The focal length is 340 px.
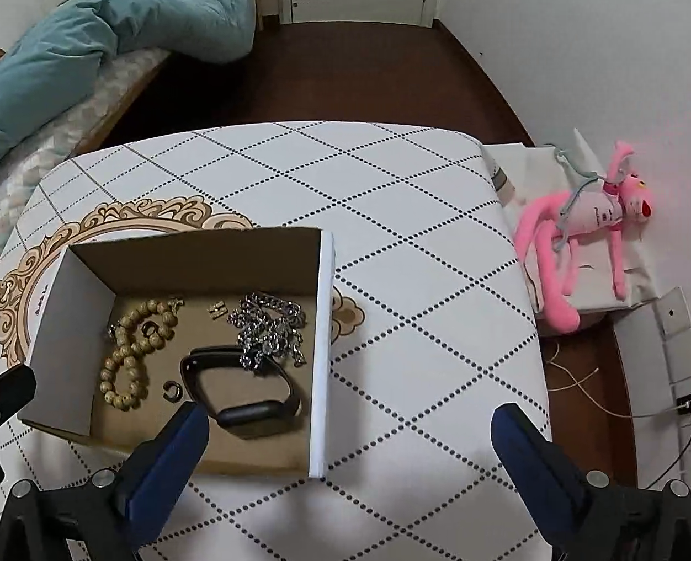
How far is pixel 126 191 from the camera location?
29.0 centimetres

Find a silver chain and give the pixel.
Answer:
[269, 328]

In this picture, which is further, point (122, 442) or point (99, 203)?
point (99, 203)

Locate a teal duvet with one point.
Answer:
[76, 55]

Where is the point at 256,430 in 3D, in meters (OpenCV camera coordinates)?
(-0.053, 0.088, 0.183)

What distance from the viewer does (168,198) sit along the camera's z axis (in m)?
0.282

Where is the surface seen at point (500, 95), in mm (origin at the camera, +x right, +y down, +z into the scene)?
(600, -741, 1099)

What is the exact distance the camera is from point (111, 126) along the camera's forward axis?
1.738 feet

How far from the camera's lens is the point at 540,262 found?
532mm

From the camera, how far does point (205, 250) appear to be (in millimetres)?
185

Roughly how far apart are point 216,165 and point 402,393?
0.867 feet

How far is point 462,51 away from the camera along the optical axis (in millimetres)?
1369

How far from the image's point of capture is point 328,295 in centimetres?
15.4

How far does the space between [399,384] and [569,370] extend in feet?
2.171

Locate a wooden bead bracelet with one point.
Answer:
[134,347]

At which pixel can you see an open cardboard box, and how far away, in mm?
(197, 256), 191 mm

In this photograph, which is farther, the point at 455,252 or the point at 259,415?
the point at 455,252

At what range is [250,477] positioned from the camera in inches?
6.78

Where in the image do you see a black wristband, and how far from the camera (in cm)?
(242, 391), 19.7 cm

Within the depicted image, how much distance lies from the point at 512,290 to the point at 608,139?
0.684 meters

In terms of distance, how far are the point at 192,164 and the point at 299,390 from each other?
0.814 ft

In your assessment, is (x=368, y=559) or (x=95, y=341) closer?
(x=368, y=559)

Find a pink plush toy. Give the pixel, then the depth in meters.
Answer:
(595, 211), 0.529 meters
